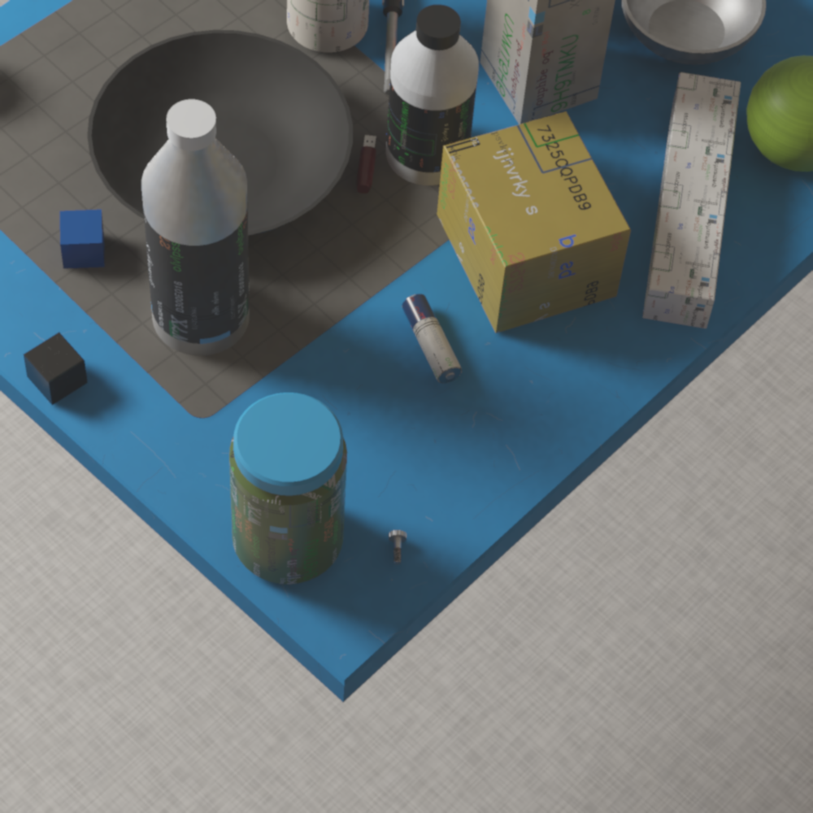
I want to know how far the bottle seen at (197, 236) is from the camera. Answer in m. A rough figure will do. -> 1.5 m.
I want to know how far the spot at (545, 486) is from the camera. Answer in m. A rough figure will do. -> 1.6 m.
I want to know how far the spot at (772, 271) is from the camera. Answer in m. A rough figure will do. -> 1.7 m.
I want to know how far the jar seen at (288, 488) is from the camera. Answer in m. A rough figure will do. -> 1.4 m.
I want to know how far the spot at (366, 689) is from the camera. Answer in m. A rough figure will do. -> 2.5 m.
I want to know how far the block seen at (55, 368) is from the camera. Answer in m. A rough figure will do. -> 1.6 m.
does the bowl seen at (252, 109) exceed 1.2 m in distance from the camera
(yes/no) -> Yes.
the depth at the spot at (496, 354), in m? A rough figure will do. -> 1.6 m.
